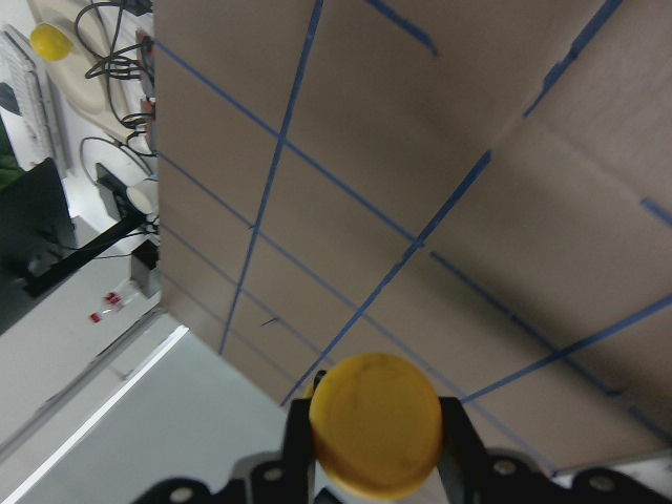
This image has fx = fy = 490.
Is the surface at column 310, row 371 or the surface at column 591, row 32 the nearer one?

The surface at column 591, row 32.

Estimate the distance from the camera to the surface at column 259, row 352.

Around 127.0 centimeters.

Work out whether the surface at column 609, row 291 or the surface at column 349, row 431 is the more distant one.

The surface at column 609, row 291.

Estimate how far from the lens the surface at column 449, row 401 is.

Around 15.1 centimeters.

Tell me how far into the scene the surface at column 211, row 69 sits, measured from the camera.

Around 67.2 centimeters.

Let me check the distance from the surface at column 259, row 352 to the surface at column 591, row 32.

Around 106.4 centimeters.

